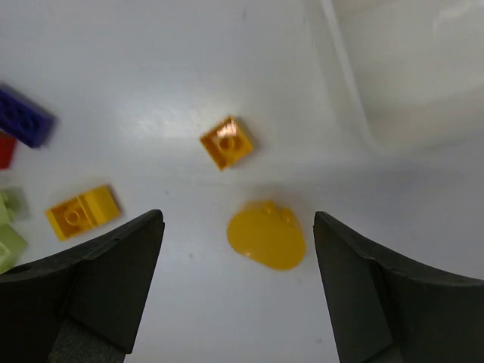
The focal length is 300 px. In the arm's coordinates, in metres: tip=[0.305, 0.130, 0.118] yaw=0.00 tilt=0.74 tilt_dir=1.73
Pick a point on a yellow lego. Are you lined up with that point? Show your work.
Yellow lego: pixel (93, 208)
Where the gripper would land if it went straight down: (259, 185)
Offset right in the image ≈ -0.140 m
Offset up in the image ≈ -0.021 m
Image right, in the arm's axes = (cos(yaw), sin(yaw)) = (cos(0.00), sin(0.00)) = (1.000, 0.000)
Image up, in the arm's axes = (-sin(yaw), cos(yaw)) = (0.000, 1.000)
Move = offset right × image right + offset up × image up = -0.140 × (1.000, 0.000) + (-0.021) × (0.000, 1.000) = (-0.140, -0.021) m
Goal = tip + move = (0.305, 0.130) + (-0.140, -0.021) = (0.165, 0.109) m
Length of the move = √((-0.140)² + (-0.021)²) = 0.142 m
Lined up (within 0.02 m)? 0.142 ≥ 0.02, so no
